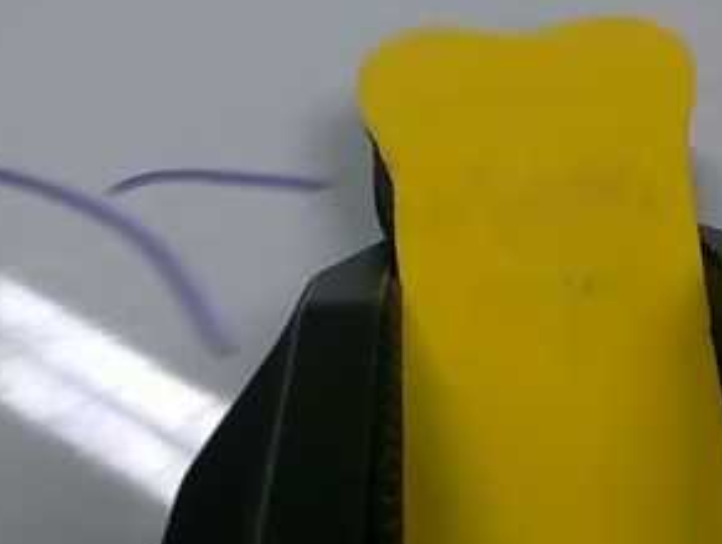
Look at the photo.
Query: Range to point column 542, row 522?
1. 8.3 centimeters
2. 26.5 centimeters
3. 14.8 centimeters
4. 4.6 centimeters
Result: 1. 8.3 centimeters
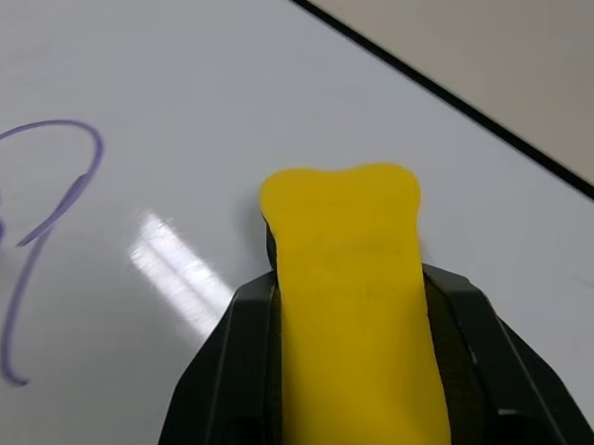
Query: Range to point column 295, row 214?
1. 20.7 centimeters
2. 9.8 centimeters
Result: 2. 9.8 centimeters
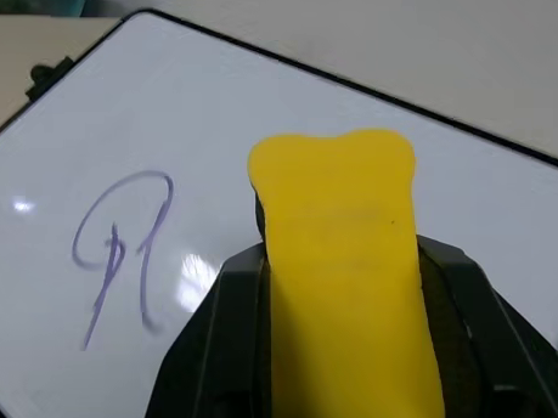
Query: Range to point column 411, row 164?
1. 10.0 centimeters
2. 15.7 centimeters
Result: 1. 10.0 centimeters
